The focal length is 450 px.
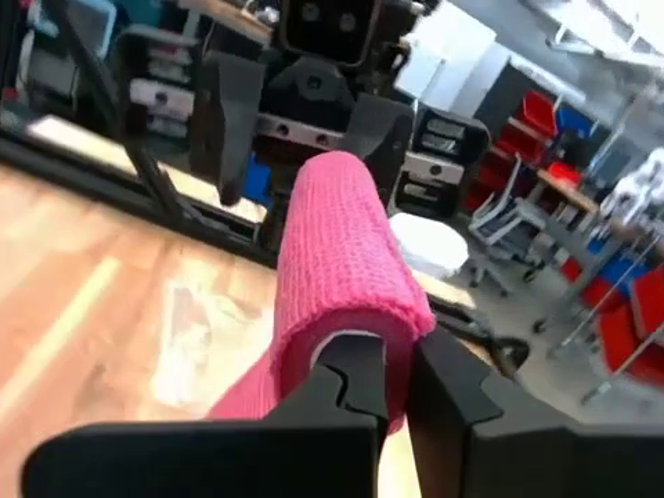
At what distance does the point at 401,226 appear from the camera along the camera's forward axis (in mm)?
1863

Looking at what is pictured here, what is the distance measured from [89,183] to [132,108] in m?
0.36

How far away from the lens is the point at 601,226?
313.9 cm

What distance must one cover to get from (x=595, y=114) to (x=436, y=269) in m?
3.41

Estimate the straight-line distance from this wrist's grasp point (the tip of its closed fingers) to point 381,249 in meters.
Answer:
0.02

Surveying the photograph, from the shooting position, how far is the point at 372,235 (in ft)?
0.38

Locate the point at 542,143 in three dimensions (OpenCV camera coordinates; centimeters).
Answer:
(183.7, -92.1, 381.3)

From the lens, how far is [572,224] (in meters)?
3.62

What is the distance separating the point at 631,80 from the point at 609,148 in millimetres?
805

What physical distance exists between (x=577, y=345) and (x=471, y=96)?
2.53 m

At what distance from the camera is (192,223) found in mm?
563

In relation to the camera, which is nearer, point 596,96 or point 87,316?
point 87,316

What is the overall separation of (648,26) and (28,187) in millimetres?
4916

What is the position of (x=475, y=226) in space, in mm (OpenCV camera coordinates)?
(1112, -177, 3431)

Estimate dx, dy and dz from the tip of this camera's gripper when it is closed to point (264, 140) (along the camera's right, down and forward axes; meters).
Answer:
(-0.049, -0.075, 0.125)

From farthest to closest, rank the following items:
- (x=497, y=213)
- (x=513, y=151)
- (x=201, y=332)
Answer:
(x=513, y=151)
(x=497, y=213)
(x=201, y=332)

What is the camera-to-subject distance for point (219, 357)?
41.8 centimetres

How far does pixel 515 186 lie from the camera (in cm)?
373.9

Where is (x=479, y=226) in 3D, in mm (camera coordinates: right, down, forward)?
(1143, -177, 3426)

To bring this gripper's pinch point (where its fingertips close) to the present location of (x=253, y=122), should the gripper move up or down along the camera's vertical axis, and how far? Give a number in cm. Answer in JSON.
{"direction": "up", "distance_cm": 7.0}

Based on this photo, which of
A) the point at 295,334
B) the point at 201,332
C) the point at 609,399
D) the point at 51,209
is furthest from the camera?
the point at 609,399

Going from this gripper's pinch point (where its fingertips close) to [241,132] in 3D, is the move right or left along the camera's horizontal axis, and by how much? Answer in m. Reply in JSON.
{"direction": "left", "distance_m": 0.050}

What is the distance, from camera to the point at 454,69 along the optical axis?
13.856ft

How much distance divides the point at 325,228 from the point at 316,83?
13.5 cm

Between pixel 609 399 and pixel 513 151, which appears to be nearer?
pixel 609 399

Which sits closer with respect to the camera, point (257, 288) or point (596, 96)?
point (257, 288)

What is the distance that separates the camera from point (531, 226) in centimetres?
357.8
